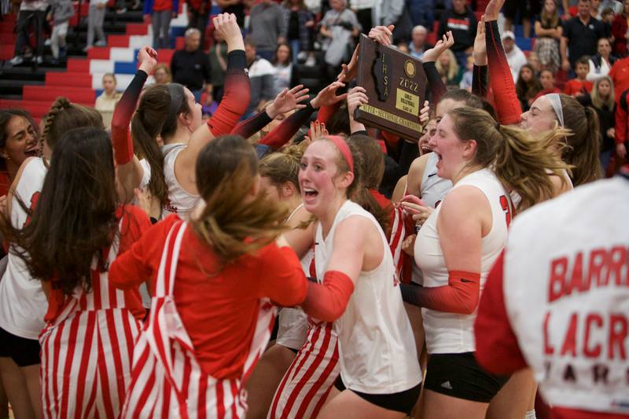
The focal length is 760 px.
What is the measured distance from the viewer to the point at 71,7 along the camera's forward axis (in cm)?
1354

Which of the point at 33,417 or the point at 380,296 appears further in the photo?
the point at 33,417

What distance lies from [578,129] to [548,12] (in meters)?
8.52

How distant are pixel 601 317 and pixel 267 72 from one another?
9.68 meters

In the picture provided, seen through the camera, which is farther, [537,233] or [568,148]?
[568,148]

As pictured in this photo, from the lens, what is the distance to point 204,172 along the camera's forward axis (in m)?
2.47

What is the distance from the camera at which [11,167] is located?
4.05 m

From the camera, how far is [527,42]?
12773 millimetres

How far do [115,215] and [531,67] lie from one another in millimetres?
7927

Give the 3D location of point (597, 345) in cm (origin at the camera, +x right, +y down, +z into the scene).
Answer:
(62, 30, 167)

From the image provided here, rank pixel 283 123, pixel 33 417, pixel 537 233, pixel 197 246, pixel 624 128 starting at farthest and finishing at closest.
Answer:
1. pixel 624 128
2. pixel 283 123
3. pixel 33 417
4. pixel 197 246
5. pixel 537 233

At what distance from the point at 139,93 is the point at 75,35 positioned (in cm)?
1211

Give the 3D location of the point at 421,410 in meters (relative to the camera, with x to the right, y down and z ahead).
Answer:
(0.46, 0.87, 3.31)

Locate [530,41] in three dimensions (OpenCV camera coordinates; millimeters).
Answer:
(3618, -2821, 12789)

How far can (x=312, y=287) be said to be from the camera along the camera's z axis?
2.59 meters

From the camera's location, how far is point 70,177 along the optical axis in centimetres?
280

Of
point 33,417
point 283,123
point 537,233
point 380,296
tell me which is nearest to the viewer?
point 537,233

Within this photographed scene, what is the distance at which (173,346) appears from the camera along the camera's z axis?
98.0 inches

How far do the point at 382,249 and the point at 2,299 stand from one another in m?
1.82

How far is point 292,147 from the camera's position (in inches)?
159

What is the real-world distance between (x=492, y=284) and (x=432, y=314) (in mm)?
1349

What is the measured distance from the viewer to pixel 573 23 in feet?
37.3

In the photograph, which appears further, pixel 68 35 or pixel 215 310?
pixel 68 35
